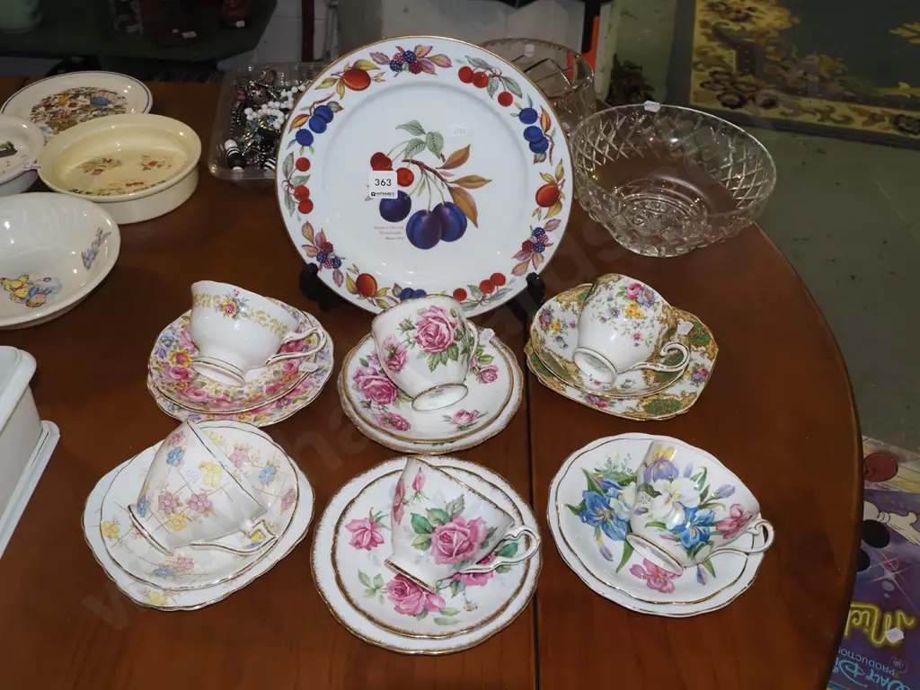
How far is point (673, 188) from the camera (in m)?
0.871
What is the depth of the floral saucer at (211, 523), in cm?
62.8
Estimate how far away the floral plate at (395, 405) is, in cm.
72.9
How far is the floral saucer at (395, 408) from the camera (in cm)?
73.1
